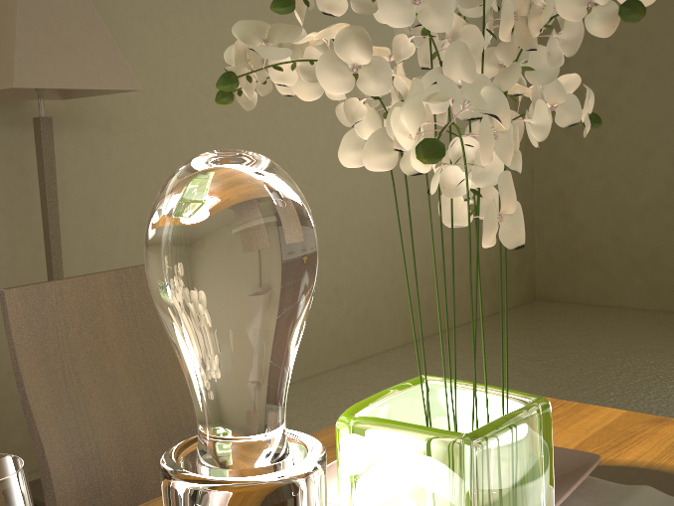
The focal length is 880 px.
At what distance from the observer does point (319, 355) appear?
15.5 feet

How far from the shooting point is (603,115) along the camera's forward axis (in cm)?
613

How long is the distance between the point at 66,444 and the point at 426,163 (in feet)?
3.78

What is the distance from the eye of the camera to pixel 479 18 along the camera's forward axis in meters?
5.82

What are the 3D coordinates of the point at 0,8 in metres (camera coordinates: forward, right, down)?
(2.83, -1.10, -0.80)

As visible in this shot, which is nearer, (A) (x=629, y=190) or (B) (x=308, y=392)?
(B) (x=308, y=392)

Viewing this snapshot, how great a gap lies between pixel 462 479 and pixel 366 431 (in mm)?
76

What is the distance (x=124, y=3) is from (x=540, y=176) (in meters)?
3.72

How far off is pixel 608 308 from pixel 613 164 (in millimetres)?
997

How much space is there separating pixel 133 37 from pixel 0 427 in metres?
1.67

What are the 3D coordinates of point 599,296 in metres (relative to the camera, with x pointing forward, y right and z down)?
(6.30, 1.85, 0.31)

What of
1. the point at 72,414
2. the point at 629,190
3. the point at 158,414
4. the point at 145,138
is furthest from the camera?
the point at 629,190

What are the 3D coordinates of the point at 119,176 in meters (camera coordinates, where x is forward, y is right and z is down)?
(3.66, -0.91, -0.32)

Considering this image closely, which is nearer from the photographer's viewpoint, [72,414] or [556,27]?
[72,414]

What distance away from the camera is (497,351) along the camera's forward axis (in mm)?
5102

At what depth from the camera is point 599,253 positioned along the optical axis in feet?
20.6

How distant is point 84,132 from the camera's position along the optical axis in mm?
3514

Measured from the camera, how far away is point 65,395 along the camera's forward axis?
1432 mm

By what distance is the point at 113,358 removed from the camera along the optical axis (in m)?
1.53

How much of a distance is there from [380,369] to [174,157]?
1688mm

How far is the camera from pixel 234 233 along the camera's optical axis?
0.24m

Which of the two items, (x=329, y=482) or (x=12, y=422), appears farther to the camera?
(x=12, y=422)

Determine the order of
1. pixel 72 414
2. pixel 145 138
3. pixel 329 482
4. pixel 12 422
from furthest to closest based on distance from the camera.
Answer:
pixel 145 138 > pixel 12 422 > pixel 72 414 > pixel 329 482
